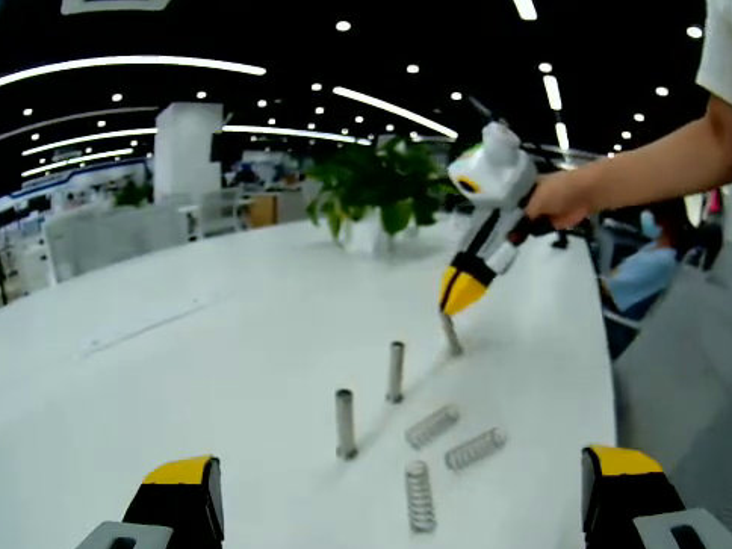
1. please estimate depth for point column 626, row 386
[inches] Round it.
~10 inches
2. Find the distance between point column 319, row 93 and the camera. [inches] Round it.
~202 inches
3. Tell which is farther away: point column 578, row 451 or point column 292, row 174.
Point column 292, row 174
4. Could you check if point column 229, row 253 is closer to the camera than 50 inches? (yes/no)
Yes
